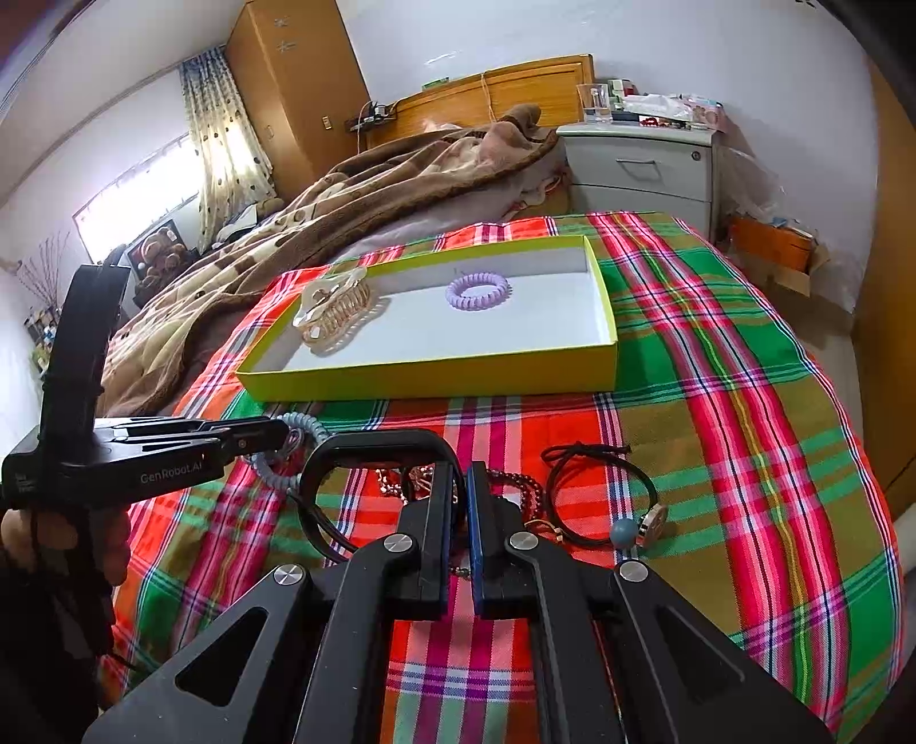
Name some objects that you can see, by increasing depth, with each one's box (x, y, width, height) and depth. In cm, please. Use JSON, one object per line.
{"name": "purple coil hair tie", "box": [446, 272, 64, 39], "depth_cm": 28.3}
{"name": "beige hair claw clip", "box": [293, 267, 79, 80], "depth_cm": 29.3}
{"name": "brown blanket", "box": [97, 104, 460, 312], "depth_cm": 60.3}
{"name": "clear drinking glass", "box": [577, 83, 36, 39], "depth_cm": 62.7}
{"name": "gray nightstand", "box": [558, 123, 159, 116], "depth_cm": 68.3}

